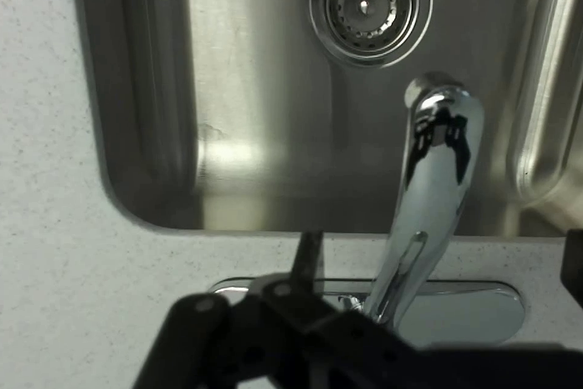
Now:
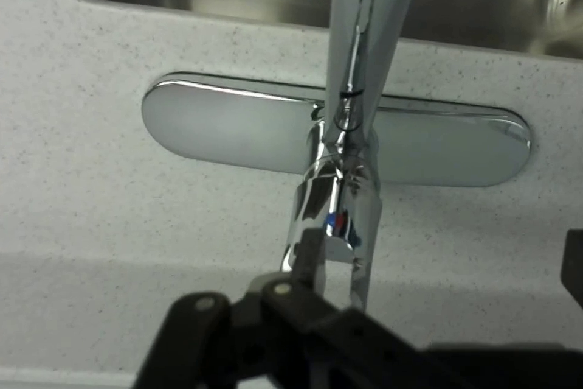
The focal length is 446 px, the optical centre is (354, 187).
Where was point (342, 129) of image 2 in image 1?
hidden
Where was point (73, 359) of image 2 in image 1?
out of view
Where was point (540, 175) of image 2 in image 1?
[535, 329]
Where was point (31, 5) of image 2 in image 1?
[119, 240]
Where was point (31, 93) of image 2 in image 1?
[106, 305]
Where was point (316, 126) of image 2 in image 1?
hidden
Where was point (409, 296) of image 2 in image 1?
out of view
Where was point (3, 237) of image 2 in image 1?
out of view
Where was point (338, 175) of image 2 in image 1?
hidden
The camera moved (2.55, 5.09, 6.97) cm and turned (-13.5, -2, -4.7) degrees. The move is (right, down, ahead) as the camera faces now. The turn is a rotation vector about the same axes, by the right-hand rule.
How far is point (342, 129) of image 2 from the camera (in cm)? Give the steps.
In image 1: hidden, so can't triangulate
Depth ~ 22.8 cm
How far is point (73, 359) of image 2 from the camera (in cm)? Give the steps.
In image 1: out of view, so can't triangulate
Depth ~ 29.5 cm
